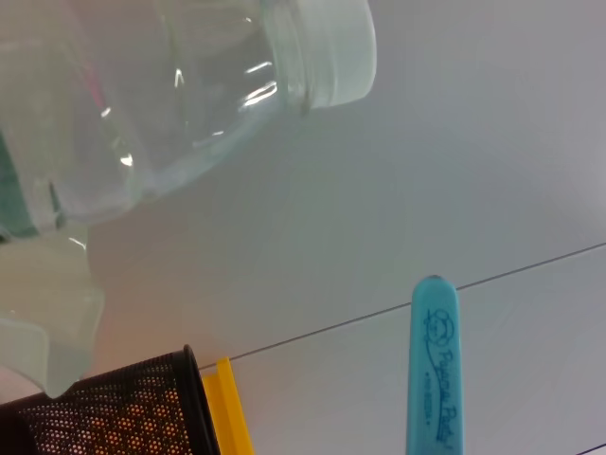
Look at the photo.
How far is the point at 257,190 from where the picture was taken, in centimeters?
43.6 centimeters
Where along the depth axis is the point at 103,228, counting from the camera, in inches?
16.4 inches
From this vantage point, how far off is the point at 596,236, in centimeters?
58.4 centimeters
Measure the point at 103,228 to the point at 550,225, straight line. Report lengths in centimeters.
40.6 centimeters
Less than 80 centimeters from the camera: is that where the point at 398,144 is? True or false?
true
